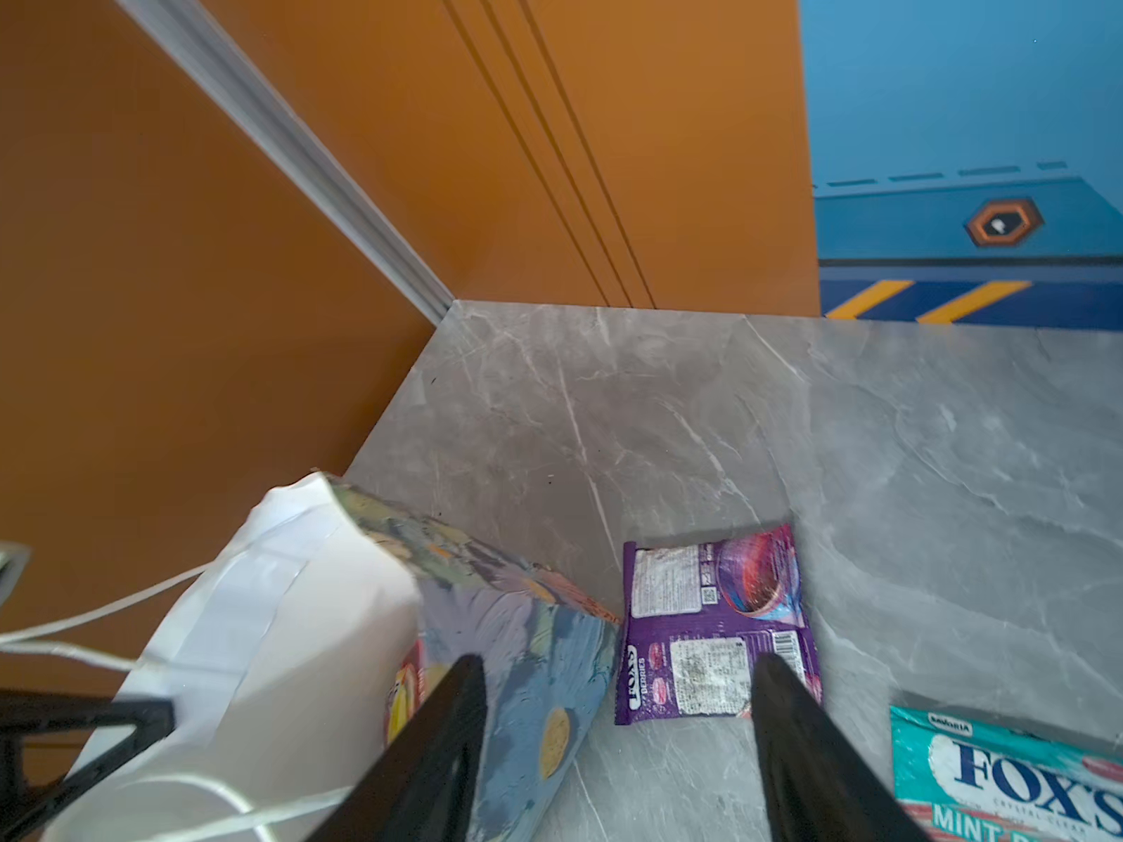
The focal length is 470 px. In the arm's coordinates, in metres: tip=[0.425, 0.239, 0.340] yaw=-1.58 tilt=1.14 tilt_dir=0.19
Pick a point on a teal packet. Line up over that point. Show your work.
Teal packet: pixel (986, 781)
Spot straight below the gripper: (792, 748)
Error right in the picture ≈ 0.108 m
Error up in the picture ≈ -0.019 m
Picture right, in the arm's axes = (cos(yaw), sin(yaw)) = (cos(-1.58), sin(-1.58)) = (-0.009, -1.000)
Picture up, in the arm's axes = (-sin(yaw), cos(yaw)) = (1.000, -0.009)
Move = error right · picture right + error up · picture up = 0.108 · (-0.009, -1.000) + (-0.019) · (1.000, -0.009) = (-0.020, -0.108) m
Goal = tip + move = (0.425, 0.239) + (-0.020, -0.108) = (0.405, 0.131) m
Length of the move = √((-0.020)² + (-0.108)²) = 0.110 m
Already lined up (within 0.02 m)? 0.110 ≥ 0.02, so no
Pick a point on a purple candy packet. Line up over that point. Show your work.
Purple candy packet: pixel (714, 606)
Spot straight below the gripper: (792, 748)
Error right in the picture ≈ -0.039 m
Error up in the picture ≈ 0.090 m
Picture right, in the arm's axes = (cos(yaw), sin(yaw)) = (cos(-1.58), sin(-1.58)) = (-0.009, -1.000)
Picture up, in the arm's axes = (-sin(yaw), cos(yaw)) = (1.000, -0.009)
Move = error right · picture right + error up · picture up = -0.039 · (-0.009, -1.000) + 0.090 · (1.000, -0.009) = (0.090, 0.038) m
Goal = tip + move = (0.425, 0.239) + (0.090, 0.038) = (0.515, 0.277) m
Length of the move = √(0.090² + 0.038²) = 0.098 m
Already lined up (within 0.02 m)? 0.098 ≥ 0.02, so no
